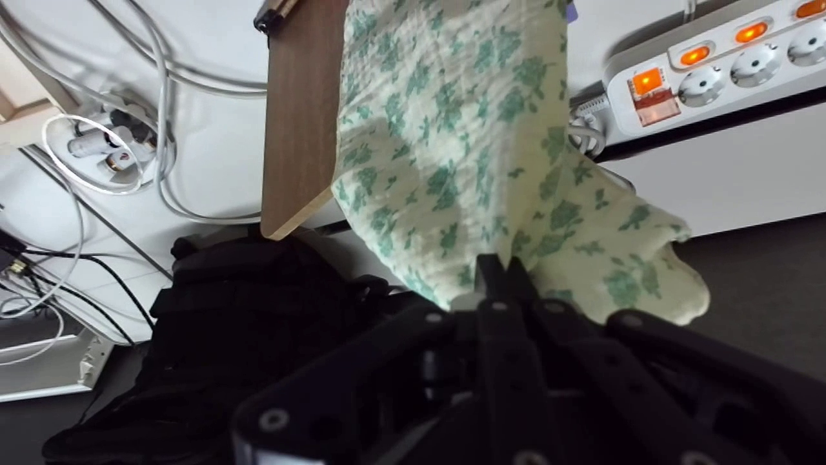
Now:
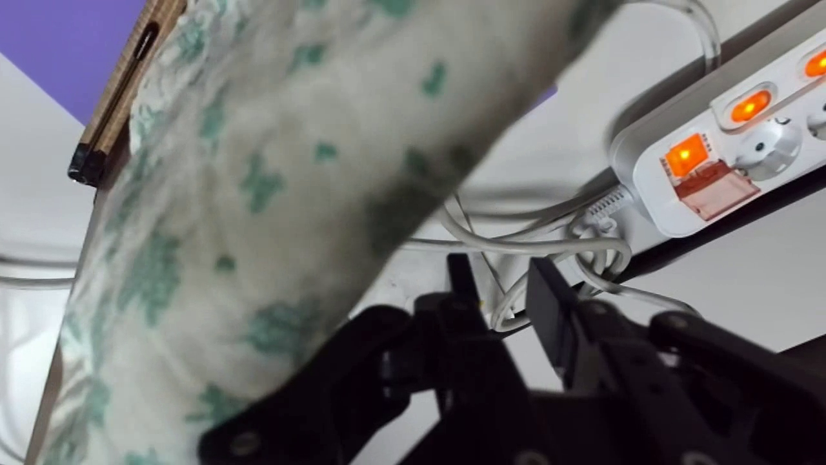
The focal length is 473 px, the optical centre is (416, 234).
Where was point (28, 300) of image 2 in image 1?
[204, 101]
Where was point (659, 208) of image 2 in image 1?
[622, 113]
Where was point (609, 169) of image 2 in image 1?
[600, 81]
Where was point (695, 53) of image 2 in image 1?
[679, 7]
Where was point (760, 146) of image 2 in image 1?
[703, 83]
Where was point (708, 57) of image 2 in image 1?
[686, 12]
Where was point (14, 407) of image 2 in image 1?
[183, 171]
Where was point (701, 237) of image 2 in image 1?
[659, 141]
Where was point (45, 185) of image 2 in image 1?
[230, 26]
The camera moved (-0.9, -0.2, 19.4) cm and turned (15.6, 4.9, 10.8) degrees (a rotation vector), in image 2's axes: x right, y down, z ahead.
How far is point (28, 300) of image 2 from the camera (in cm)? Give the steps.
In image 1: (204, 101)
Lens distortion: small
With the camera's turn undone = (204, 101) rotated by (-15.6, -4.9, -10.8) degrees = (150, 276)
Disparity in x = 150 - 28 = 122 px
Pixels from centre = 150 - 416 = -266 px
Depth = (focal length × move right - pixels from centre × move ahead) / disparity = (473 × (-0.9) - (-266) × 19.4) / 122 = (-425.7 - (-5160.4)) / 122 = 4734.7 / 122 = 38.8 cm
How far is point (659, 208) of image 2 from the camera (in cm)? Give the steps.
In image 1: (622, 113)
Lens distortion: small
With the camera's turn undone = (622, 113) rotated by (-15.6, -4.9, -10.8) degrees = (556, 215)
Disparity in x = 556 - 659 = -103 px
Pixels from centre = 556 - 416 = 140 px
Depth = (focal length × move right - pixels from centre × move ahead) / disparity = (473 × (-0.9) - 140 × 19.4) / (-103) = (-425.7 - 2716) / (-103) = -3141.7 / (-103) = 30.5 cm
